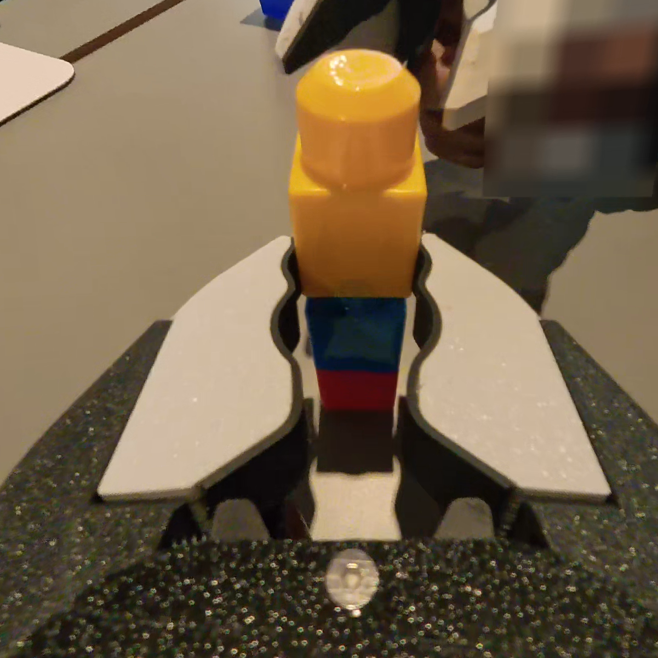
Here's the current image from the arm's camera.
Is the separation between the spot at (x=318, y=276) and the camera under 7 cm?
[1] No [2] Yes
1
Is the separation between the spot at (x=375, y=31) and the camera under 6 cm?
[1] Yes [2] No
2
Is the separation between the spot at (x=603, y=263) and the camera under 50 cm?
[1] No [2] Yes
2
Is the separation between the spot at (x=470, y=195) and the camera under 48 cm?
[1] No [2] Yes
2
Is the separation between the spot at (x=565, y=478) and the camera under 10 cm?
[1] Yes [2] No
1
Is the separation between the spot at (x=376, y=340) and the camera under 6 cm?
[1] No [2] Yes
1
